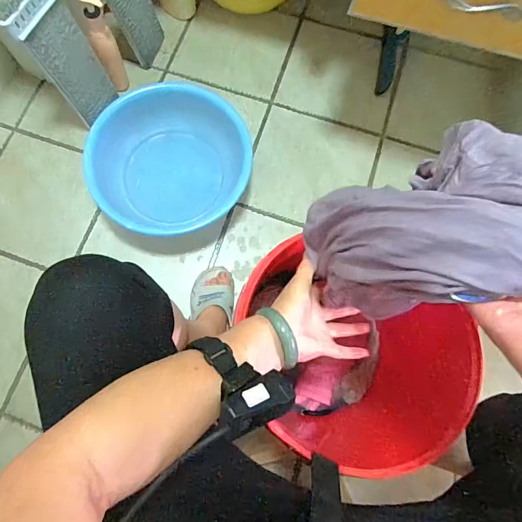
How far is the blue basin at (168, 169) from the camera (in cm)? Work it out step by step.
Endpoints: (83, 159), (252, 159)
Real size ~ 39.5 cm
Size in the image = 252 - 83 = 169 px
Focal length ~ 360 px
Distance = focal length * real size / size in the image = 360 * 39.5 / 169 = 84.1 cm
